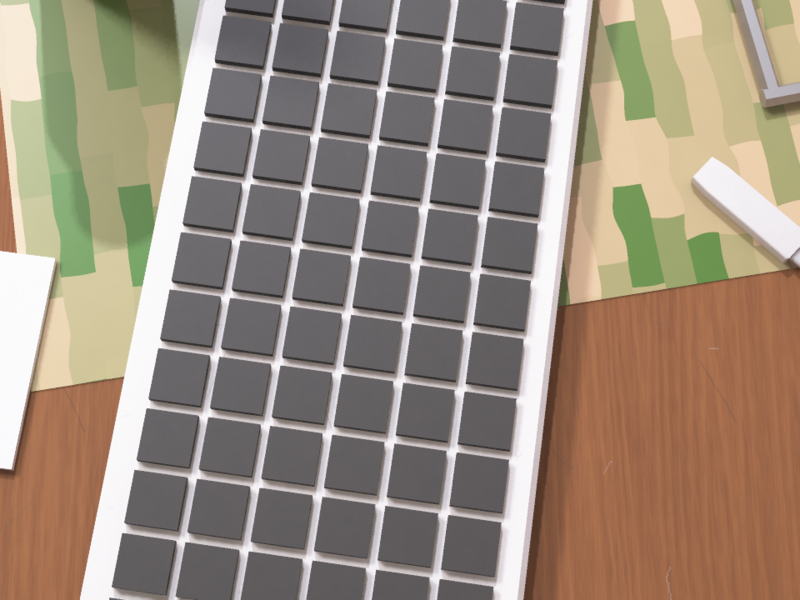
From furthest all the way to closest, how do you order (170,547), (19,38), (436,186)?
(19,38)
(436,186)
(170,547)

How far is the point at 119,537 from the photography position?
0.425 meters

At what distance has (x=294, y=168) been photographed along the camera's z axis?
1.493 ft

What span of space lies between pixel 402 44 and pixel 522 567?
173mm

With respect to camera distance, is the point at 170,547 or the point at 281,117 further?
the point at 281,117

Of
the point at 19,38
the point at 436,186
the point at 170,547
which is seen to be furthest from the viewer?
the point at 19,38

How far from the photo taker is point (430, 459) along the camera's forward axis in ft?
1.410

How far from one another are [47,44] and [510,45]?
0.157m

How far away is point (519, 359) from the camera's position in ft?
1.439

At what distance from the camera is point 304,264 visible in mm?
446

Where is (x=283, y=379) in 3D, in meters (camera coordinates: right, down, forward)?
(-0.036, 0.024, 0.436)

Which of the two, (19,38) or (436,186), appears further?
(19,38)

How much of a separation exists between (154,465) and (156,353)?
3.5cm

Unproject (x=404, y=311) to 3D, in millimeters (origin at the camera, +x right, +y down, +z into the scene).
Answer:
(1, 4, 446)

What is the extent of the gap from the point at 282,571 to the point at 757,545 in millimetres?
147

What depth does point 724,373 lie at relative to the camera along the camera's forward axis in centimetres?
45.6

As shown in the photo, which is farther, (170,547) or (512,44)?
(512,44)

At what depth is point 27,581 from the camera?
436 millimetres

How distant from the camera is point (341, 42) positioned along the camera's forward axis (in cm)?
46.7

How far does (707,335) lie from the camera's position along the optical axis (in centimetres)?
46.0

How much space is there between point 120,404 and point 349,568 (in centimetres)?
8.7

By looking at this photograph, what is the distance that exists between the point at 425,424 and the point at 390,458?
15mm

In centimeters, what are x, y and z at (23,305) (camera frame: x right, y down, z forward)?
(-12.0, 0.2, 45.6)
